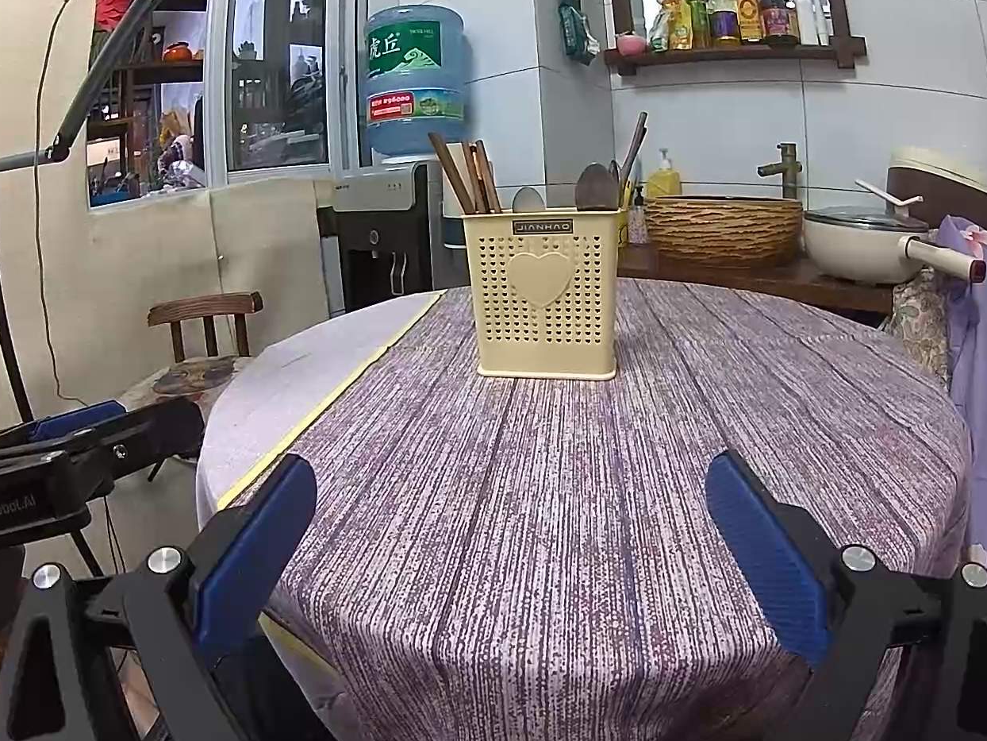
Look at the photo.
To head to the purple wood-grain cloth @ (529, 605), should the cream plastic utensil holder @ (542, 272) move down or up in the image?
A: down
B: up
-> A
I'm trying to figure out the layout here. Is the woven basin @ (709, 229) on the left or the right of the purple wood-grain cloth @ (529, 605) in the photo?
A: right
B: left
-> A
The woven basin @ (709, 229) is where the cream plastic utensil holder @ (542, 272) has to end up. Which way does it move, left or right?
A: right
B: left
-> A
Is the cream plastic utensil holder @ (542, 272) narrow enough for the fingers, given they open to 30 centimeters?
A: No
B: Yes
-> B
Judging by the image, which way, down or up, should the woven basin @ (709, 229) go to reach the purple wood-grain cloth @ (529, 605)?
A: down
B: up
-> A
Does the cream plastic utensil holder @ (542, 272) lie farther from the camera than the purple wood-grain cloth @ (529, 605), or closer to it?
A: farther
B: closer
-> A
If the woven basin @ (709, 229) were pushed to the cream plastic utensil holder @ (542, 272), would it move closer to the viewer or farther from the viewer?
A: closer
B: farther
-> A
